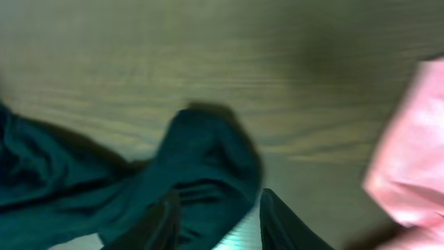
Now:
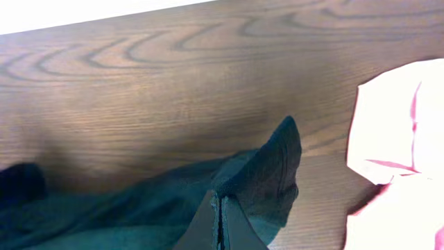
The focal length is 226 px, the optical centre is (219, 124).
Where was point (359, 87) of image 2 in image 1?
[422, 64]
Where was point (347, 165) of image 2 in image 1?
[362, 185]
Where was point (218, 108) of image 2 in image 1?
[193, 68]
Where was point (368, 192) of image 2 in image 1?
[381, 225]
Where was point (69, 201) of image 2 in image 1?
out of view
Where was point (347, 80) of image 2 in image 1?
[403, 49]
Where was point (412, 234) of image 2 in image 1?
out of view
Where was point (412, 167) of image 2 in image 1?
out of view
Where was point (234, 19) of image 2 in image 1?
out of view
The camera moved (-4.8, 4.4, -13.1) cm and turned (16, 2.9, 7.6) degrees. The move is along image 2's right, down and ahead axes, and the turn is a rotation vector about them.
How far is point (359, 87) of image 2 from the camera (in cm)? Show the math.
Same point in image 1: (422, 64)
Lens distortion: small
With the camera's turn undone = (422, 64) rotated by (-16, -2.9, -7.6) degrees = (389, 106)
Shift in x = 389 − 359 = 30 px
Pixels from centre = 389 − 219 = 170 px
Depth = (focal length × move right − pixels from centre × move ahead) / shift = (226 × (-4.8) − 170 × (-13.1)) / 30 = (-1084.8 − (-2227)) / 30 = 1142.2 / 30 = 38.1 cm
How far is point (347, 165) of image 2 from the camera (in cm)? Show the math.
Same point in image 1: (362, 185)
Lens distortion: small
With the camera's turn undone = (362, 185) rotated by (-16, -2.9, -7.6) degrees = (373, 235)
Shift in y = 235 − 165 = 70 px
Pixels from centre = 235 − 124 = 111 px
Depth = (focal length × move down − pixels from centre × move ahead) / shift = (226 × 4.4 − 111 × (-13.1)) / 70 = (994.4 − (-1454.1)) / 70 = 2448.5 / 70 = 35.0 cm
